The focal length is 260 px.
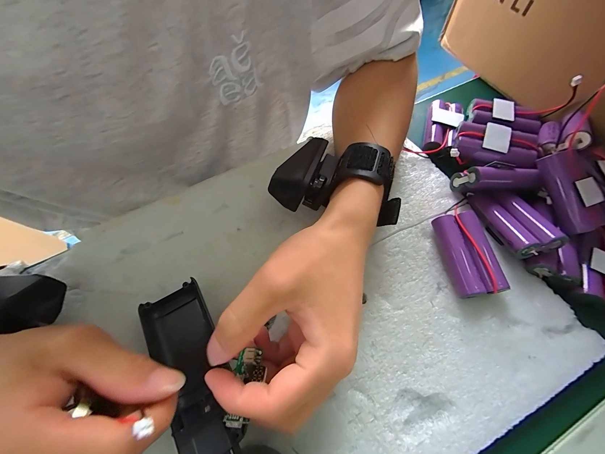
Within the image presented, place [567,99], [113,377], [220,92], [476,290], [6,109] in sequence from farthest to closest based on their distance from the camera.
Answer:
1. [567,99]
2. [220,92]
3. [476,290]
4. [6,109]
5. [113,377]

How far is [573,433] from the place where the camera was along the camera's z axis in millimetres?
172

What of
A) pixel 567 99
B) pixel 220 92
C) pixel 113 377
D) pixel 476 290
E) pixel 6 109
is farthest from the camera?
pixel 567 99

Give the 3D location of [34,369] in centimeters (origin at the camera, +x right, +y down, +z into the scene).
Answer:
(-11.4, 6.0, 11.0)

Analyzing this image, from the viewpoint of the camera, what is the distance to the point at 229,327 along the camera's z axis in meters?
0.126

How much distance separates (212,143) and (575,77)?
33.7 cm

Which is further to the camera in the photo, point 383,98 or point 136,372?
point 383,98

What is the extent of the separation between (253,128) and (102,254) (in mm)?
175

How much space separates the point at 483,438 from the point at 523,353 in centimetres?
6.3

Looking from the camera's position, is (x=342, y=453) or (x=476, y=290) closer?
(x=342, y=453)

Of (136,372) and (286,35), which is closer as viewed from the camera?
(136,372)

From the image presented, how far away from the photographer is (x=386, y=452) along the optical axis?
162mm

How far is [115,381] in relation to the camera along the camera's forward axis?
4.56 inches

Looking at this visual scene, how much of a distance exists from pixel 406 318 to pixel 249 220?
6.01 inches

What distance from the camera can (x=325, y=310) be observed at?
5.19 inches

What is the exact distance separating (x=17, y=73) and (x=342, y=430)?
0.270 m

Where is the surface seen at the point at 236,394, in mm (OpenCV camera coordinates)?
(-33, 82, 127)

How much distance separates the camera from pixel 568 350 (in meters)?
0.184

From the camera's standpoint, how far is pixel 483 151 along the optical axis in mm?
239

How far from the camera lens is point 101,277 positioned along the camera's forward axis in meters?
0.214

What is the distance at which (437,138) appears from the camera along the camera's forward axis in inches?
10.58

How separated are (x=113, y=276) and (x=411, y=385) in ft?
0.797

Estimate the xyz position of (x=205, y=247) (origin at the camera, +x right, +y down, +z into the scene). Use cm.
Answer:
(-8.5, 1.8, 22.6)
